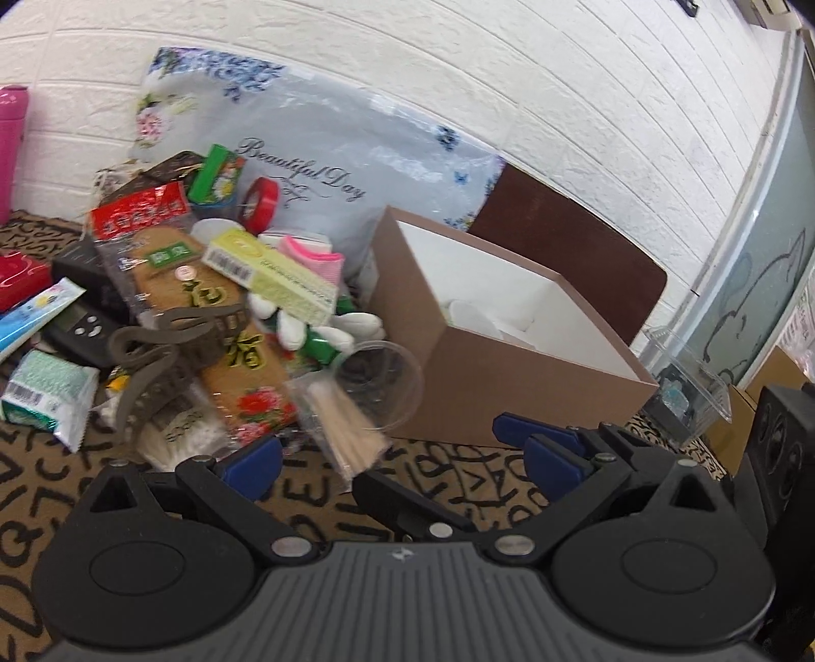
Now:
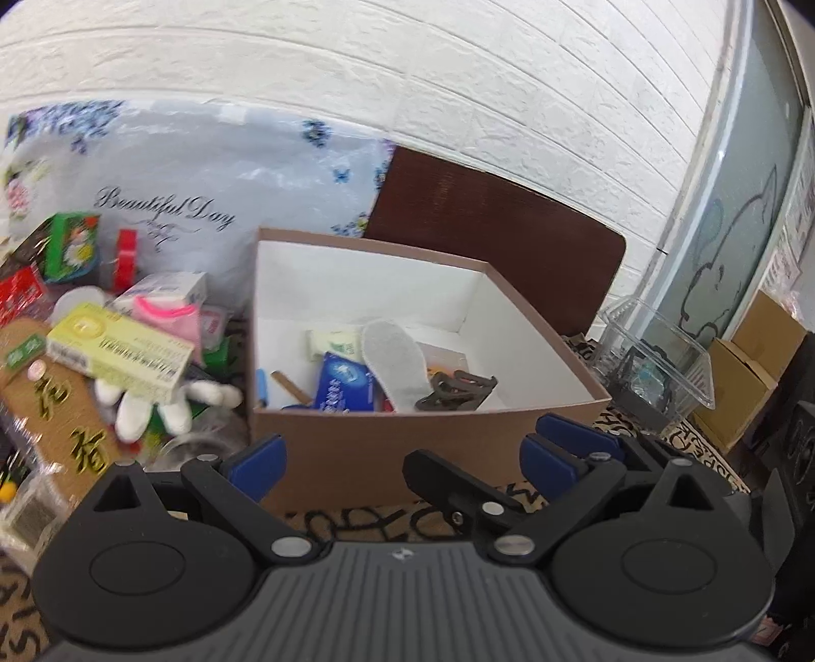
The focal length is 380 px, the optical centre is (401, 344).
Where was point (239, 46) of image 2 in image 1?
[392, 48]
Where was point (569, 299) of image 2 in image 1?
[615, 320]
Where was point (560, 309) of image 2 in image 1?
hidden
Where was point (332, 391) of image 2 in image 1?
hidden
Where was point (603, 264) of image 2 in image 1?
[645, 294]
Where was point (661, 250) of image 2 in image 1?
[694, 291]
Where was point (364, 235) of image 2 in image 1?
[469, 231]
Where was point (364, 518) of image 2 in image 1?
[470, 453]
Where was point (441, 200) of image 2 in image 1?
[532, 215]
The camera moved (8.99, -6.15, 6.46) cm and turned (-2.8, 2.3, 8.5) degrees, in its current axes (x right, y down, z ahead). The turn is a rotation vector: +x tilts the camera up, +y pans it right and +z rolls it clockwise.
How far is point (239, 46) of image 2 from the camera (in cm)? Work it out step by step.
In image 1: (392, 48)
Lens distortion: too large to triangulate
Depth ≈ 27.6 cm
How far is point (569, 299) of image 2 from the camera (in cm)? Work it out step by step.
In image 1: (615, 320)
Lens distortion: too large to triangulate
Depth ≈ 61.2 cm
